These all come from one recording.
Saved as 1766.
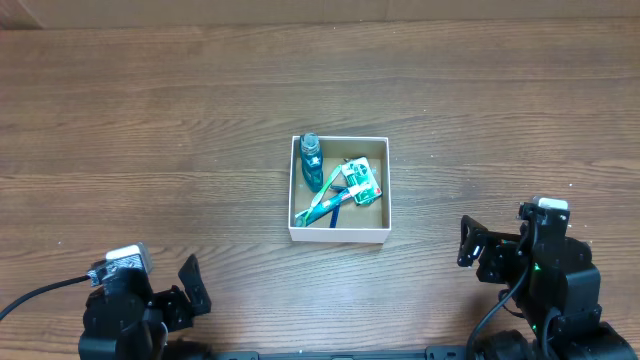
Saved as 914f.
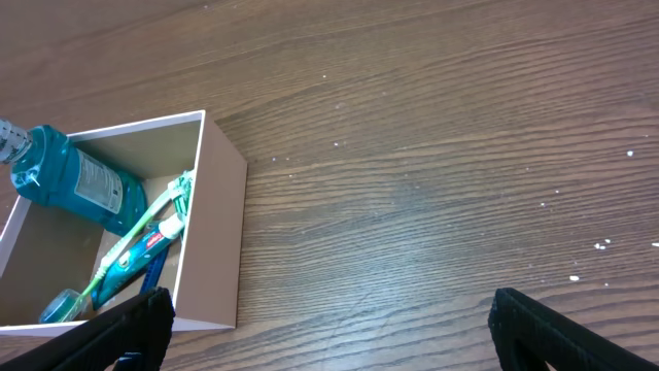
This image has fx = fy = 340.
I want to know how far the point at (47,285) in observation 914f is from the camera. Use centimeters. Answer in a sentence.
The point at (47,285) in observation 914f appears at a camera distance of 32.7 centimeters.
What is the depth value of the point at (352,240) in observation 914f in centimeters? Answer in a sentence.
The point at (352,240) in observation 914f sits 33.7 centimeters from the camera.
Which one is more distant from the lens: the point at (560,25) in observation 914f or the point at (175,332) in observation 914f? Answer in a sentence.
Comparing the point at (175,332) in observation 914f and the point at (560,25) in observation 914f, the more distant object is the point at (560,25) in observation 914f.
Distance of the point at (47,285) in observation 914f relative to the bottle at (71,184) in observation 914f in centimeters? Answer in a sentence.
A straight line from the bottle at (71,184) in observation 914f to the point at (47,285) in observation 914f would be 10.7 centimeters long.
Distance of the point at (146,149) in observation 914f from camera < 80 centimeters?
Yes
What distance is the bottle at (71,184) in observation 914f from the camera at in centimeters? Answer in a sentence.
The bottle at (71,184) in observation 914f is at a depth of 31.1 centimeters.
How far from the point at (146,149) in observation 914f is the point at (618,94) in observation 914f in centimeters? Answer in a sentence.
Between the point at (618,94) in observation 914f and the point at (146,149) in observation 914f, the distance is 50.9 centimeters.
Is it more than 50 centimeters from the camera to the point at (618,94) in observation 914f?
No
